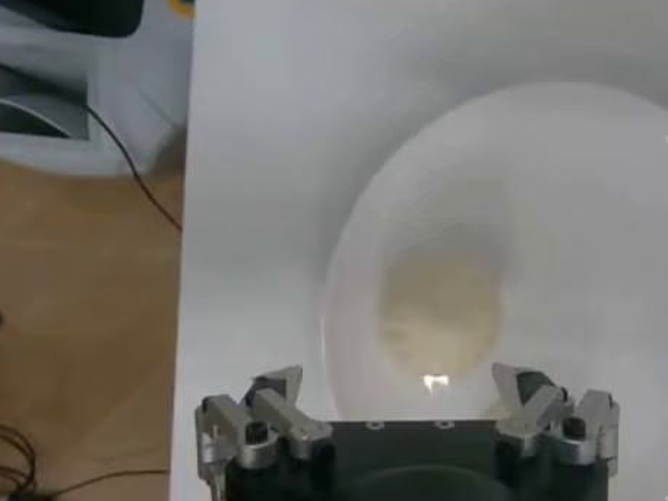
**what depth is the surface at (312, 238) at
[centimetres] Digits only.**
32.6

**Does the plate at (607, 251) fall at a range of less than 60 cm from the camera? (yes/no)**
yes

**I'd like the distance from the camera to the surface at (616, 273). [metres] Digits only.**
0.320

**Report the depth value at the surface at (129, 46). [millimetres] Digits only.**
836

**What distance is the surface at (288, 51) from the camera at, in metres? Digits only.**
0.323

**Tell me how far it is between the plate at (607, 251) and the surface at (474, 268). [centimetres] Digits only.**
9.5

